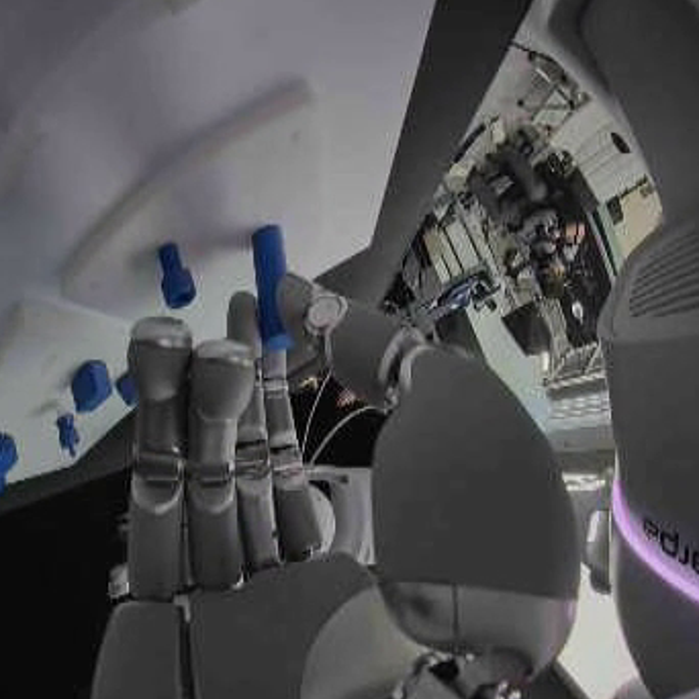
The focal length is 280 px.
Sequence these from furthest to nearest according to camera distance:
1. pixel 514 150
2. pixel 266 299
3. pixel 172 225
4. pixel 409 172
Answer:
pixel 514 150 > pixel 409 172 > pixel 266 299 > pixel 172 225

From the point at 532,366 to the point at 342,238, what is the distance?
12.315 ft

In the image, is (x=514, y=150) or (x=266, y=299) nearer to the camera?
(x=266, y=299)

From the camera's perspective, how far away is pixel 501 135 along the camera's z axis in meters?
1.582

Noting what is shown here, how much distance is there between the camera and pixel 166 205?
8.4cm

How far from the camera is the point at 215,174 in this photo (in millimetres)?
89

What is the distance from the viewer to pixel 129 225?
0.078 metres

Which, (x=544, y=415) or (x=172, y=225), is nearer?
(x=172, y=225)

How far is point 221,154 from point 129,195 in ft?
0.112

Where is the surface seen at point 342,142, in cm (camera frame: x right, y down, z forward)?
(-0.2, -7.9, 11.9)

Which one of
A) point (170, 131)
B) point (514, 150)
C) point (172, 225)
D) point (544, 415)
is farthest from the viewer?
point (544, 415)

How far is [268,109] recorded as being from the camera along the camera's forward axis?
82 millimetres

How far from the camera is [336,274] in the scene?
279 millimetres

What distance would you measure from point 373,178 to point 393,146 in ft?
0.074

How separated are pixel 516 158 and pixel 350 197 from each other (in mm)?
2310

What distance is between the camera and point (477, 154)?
5.546 ft

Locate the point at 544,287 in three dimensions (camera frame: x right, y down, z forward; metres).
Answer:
(1.876, -0.532, 2.281)

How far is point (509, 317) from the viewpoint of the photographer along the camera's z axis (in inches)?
116.45

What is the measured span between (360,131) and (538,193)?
231.9 centimetres

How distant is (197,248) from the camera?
0.114 metres

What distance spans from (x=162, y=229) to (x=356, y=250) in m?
0.178

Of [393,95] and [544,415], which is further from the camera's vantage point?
[544,415]

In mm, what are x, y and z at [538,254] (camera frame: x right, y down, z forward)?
(1786, -767, 2241)
